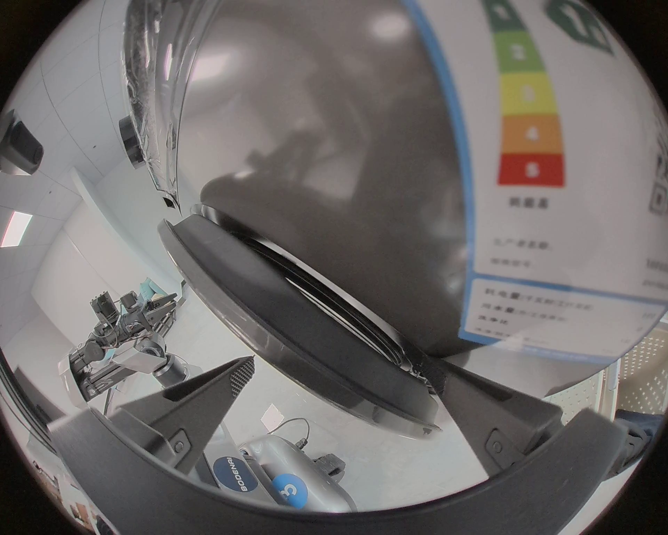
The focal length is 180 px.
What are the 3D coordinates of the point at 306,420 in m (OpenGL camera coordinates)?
(-0.105, -0.573, -0.553)

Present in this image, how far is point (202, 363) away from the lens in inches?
44.71

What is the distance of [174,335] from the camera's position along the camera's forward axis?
1759 mm

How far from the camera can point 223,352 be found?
1.10 metres

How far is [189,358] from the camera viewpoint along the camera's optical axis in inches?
49.67

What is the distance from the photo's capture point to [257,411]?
0.65 meters

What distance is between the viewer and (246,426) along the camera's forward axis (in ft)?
2.00

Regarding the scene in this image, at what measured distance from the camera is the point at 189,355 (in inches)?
51.57

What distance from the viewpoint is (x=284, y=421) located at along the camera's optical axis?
22.68 inches

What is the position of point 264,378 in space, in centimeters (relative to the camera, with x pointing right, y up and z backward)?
(-34.4, -54.4, -76.9)

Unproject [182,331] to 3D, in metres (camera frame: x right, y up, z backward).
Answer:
(-1.828, -0.763, -1.714)

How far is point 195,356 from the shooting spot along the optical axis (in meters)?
1.24
